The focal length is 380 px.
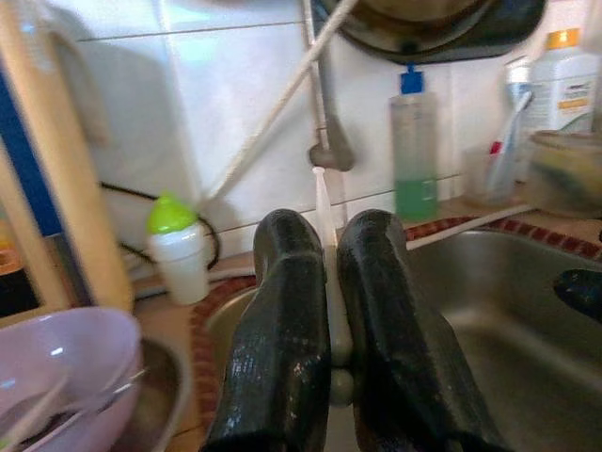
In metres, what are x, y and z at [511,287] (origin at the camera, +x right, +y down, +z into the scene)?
(0.263, 0.079, 0.482)

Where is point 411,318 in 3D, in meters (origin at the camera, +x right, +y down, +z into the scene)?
(0.017, 0.015, 0.060)

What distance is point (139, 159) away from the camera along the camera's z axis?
430mm

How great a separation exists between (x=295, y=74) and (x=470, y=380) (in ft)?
1.288

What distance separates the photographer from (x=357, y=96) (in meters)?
0.507

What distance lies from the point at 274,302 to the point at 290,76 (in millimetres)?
451

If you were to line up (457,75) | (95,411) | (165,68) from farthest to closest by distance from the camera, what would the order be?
1. (457,75)
2. (165,68)
3. (95,411)

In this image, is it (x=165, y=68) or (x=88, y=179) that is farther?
(x=165, y=68)

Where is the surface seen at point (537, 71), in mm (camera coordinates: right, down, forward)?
(344, -228, 558)

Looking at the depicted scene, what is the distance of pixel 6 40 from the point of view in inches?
9.29

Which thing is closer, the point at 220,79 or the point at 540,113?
the point at 220,79

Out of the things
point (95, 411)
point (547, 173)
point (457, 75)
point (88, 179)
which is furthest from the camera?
point (457, 75)

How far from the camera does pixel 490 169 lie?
523 mm

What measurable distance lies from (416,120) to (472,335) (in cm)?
29.4

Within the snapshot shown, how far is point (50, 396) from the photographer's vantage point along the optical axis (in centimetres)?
22.0

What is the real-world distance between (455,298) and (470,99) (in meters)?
0.299

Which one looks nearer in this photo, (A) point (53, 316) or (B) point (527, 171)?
(A) point (53, 316)

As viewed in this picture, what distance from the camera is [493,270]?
0.492 m

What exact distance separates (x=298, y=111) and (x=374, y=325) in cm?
45.0

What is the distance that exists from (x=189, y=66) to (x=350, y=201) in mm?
269

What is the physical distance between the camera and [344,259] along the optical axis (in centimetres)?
8.2

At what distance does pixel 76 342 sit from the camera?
260 millimetres

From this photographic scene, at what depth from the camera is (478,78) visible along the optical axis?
1.856 ft
